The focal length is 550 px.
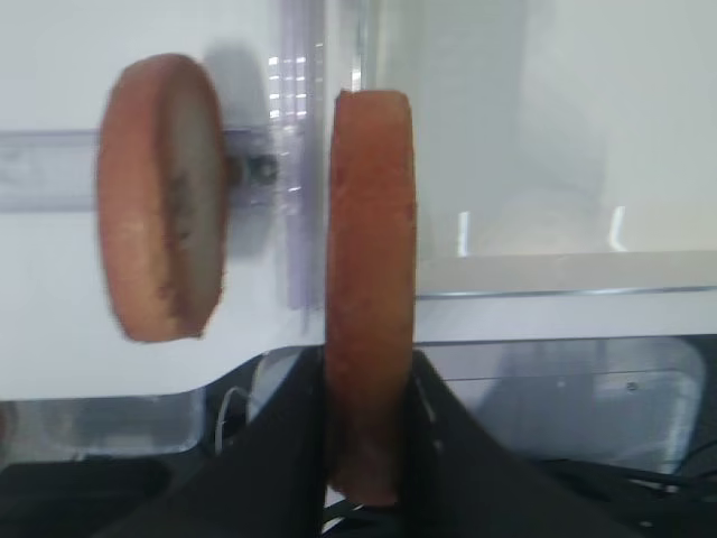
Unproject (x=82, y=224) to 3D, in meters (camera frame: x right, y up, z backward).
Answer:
(-0.124, 0.009, -0.247)

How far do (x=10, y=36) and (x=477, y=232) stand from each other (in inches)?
8.39

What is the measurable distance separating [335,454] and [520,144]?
18.1 centimetres

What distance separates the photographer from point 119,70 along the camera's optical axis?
22.7 cm

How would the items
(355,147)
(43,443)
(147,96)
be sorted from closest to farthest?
1. (355,147)
2. (147,96)
3. (43,443)

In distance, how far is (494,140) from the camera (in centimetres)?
24.3

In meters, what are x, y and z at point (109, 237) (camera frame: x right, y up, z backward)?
(-0.066, 0.002, -0.146)

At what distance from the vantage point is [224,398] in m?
0.30

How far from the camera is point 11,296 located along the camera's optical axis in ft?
0.84

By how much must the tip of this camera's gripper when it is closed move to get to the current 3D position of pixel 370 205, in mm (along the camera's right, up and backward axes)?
(1, 35, 24)

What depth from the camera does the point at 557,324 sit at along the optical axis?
279mm

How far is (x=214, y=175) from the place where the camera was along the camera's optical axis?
0.20m

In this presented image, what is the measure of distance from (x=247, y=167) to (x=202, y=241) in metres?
0.07

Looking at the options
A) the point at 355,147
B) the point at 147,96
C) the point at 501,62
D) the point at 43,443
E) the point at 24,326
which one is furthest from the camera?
the point at 43,443

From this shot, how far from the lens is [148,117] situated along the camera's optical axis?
14.8 centimetres

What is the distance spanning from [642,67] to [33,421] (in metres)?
0.34

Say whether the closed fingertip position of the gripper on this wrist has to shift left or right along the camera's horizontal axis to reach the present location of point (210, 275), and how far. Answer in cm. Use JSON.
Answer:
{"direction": "left", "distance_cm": 5.3}

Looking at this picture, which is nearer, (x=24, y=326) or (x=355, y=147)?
(x=355, y=147)

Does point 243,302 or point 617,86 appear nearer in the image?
point 617,86

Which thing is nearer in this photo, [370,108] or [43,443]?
[370,108]

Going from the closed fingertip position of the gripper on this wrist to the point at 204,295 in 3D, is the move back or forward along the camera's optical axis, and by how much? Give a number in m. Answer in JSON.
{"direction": "forward", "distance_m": 0.064}

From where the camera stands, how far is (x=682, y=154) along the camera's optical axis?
248 millimetres

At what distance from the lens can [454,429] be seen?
0.274ft

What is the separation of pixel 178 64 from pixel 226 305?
0.13 meters

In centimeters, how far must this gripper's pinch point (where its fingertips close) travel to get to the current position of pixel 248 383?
17.9

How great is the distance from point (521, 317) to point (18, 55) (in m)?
0.25

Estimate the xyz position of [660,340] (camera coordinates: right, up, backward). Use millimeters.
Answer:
(159, -51, -292)
